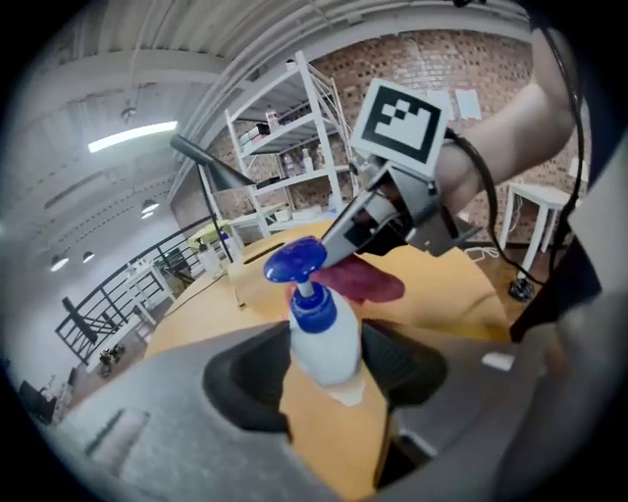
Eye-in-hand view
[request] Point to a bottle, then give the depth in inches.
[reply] (319, 329), 3.3 inches
